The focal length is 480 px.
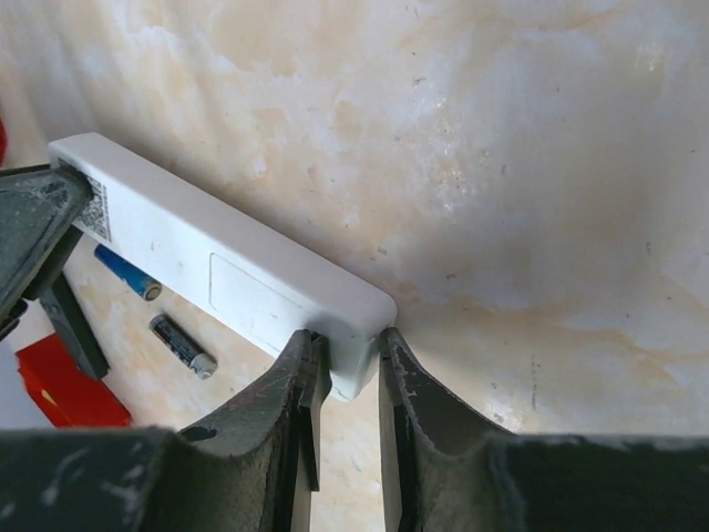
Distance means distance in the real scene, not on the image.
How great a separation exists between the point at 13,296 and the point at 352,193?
0.463 ft

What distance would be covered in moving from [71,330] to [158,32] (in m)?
0.244

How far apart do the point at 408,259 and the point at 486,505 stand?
107 millimetres

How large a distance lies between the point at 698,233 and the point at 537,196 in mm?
31

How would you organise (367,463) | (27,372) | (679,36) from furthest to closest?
(27,372)
(367,463)
(679,36)

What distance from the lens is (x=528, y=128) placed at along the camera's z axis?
101mm

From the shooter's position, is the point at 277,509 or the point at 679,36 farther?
the point at 679,36

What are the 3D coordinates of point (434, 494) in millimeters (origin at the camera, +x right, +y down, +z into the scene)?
(8, 23, 47)

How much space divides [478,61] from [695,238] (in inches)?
2.21

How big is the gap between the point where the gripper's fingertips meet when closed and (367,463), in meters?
0.077

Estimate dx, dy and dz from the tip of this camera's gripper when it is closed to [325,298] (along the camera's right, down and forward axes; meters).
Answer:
(-0.007, -0.012, -0.008)

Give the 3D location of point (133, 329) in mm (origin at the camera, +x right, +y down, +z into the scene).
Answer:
(-133, 38, 289)

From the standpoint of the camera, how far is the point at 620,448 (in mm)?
33

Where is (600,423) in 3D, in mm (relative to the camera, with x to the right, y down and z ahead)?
(63, 41, 121)

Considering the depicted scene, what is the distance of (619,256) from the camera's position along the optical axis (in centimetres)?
10.1

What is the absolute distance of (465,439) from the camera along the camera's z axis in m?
0.068

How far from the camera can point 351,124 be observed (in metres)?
0.129

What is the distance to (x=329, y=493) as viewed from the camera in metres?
0.228

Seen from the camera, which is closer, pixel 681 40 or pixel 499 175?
pixel 681 40

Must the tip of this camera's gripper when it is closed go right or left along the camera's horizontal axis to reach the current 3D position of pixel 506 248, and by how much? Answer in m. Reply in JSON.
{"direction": "right", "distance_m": 0.039}

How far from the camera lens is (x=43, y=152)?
25.7cm

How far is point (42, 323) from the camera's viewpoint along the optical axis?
1.344 feet

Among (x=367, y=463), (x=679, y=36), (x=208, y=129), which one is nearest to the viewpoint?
(x=679, y=36)

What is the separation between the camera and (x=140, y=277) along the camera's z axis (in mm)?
236

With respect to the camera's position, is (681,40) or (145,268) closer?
(681,40)

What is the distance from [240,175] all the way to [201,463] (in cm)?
13.9

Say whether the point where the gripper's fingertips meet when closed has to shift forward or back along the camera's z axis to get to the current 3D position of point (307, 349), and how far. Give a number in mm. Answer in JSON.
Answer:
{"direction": "back", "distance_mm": 32}
